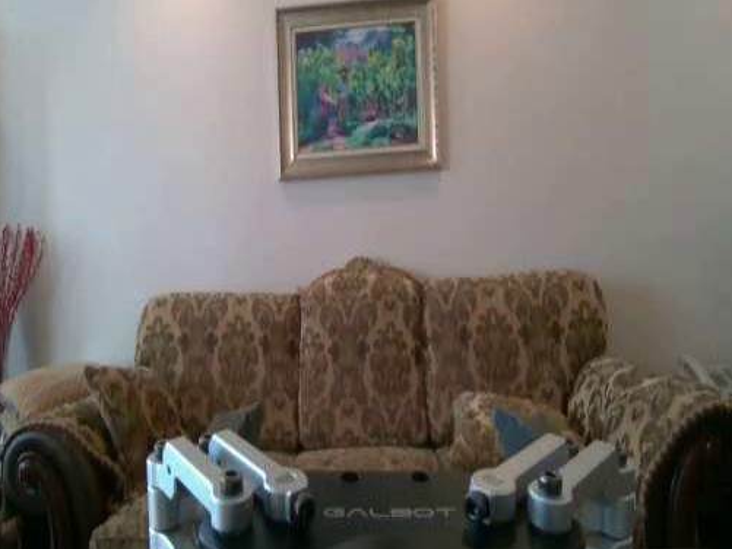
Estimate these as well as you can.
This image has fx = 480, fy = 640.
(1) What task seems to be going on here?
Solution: No clear task is under way; the gripper is just facing a living room seating area without holding anything.
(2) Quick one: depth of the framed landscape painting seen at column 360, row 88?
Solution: It's about 2.32m away.
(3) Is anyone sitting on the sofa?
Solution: No, nobody is sitting on it.
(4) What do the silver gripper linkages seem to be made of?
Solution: They seem to be made of metal.
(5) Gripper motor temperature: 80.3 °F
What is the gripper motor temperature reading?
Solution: 80.3 °F
